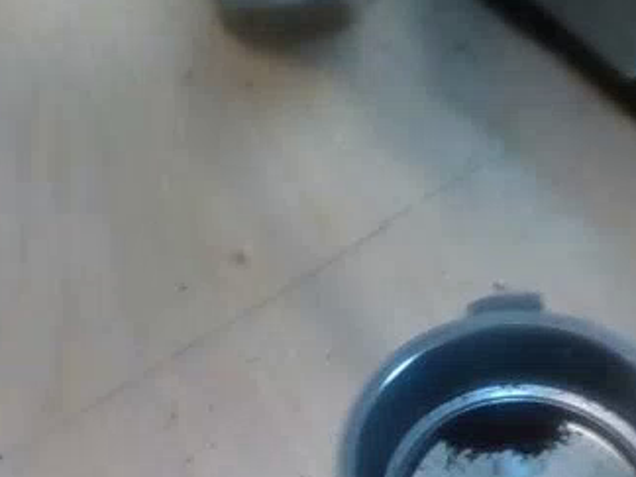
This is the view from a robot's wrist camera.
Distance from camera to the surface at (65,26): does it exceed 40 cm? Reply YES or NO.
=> NO
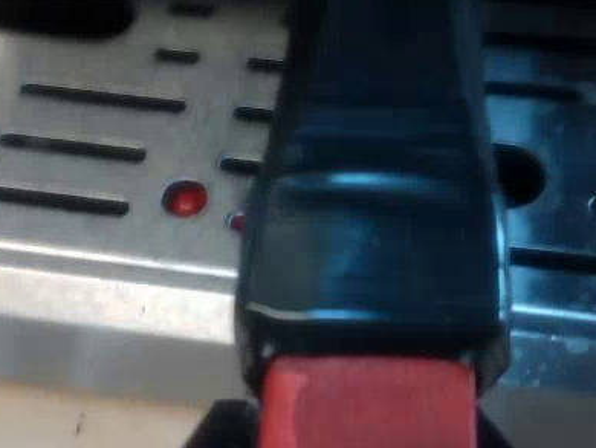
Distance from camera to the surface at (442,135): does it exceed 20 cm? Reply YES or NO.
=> NO
